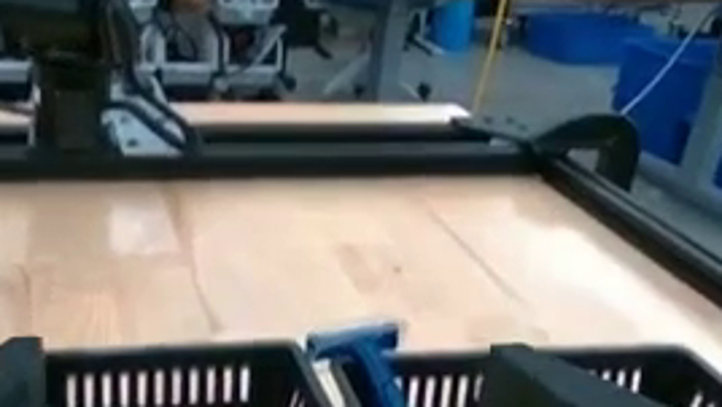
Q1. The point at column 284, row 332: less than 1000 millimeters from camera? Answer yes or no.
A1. yes

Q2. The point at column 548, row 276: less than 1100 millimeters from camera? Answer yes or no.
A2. yes

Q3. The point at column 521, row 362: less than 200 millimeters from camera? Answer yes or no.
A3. yes

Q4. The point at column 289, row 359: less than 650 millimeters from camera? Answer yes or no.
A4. yes

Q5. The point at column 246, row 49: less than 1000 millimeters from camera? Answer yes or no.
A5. no

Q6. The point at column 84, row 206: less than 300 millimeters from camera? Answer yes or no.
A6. no

